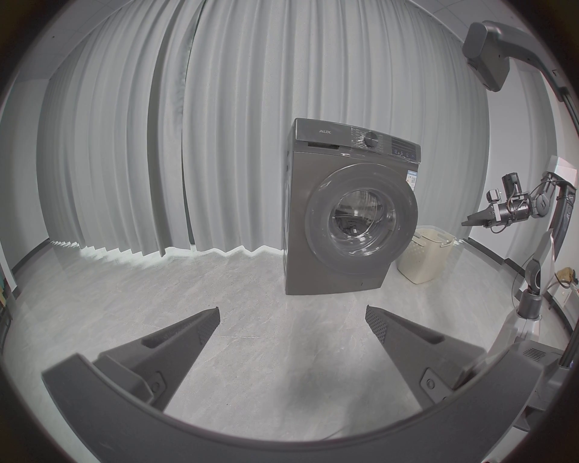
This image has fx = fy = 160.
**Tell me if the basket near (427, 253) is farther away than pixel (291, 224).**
yep

